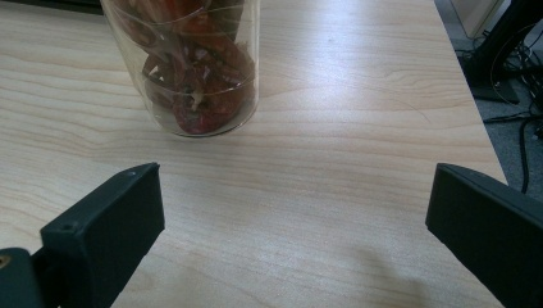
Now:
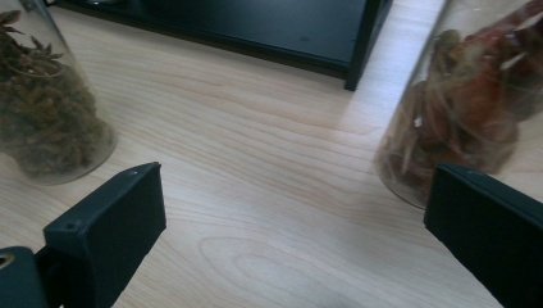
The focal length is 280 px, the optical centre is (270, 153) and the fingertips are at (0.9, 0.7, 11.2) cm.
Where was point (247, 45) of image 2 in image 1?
out of view
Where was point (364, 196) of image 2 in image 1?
[122, 133]
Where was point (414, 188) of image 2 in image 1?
[174, 114]
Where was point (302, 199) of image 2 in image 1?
[46, 145]
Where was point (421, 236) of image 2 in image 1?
[174, 164]
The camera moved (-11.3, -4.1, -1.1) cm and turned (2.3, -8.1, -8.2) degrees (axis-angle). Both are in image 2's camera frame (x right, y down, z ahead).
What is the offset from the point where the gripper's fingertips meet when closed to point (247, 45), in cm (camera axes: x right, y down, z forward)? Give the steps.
In image 1: out of view, so can't triangulate
Depth by eye ≈ 26.1 cm
Right of the camera = (x − centre x) × depth ÷ focal length = (247 − 270) × 26.1 ÷ 280 = -2.1 cm
Down from the camera = (y − centre y) × depth ÷ focal length = (45 − 153) × 26.1 ÷ 280 = -10.1 cm
Offset = (right, down, depth) − fingertips = (-2.1, -10.1, 26.1) − (0.9, 0.7, 11.2) = (-3.0, -10.8, 14.9) cm
Is that point where the fingertips would close? no
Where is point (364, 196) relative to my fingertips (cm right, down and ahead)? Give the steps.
In image 1: (122, 133)
Lens distortion: small
Corrected for the turn = (122, 133) rotated by (-2.3, 8.1, 8.2) degrees = (173, 128)
Shift in x = 173 − 364 = -191 px
Pixels from centre = 173 − 270 = -97 px
Depth = (focal length × move right − pixels from centre × move ahead) ÷ shift = (280 × (-11.3) − (-97) × (-1.1)) ÷ (-191) = (-3164 − 106.7) ÷ (-191) = -3270.7 ÷ (-191) = 17.1 cm
Right of the camera = (x − centre x) × depth ÷ focal length = (364 − 270) × 17.1 ÷ 280 = 5.7 cm
Down from the camera = (y − centre y) × depth ÷ focal length = (196 − 153) × 17.1 ÷ 280 = 2.6 cm
Offset = (right, down, depth) − fingertips = (5.7, 2.6, 17.1) − (0.9, 0.7, 11.2) = (4.8, 1.9, 5.9) cm
Is that point where the fingertips would close? no
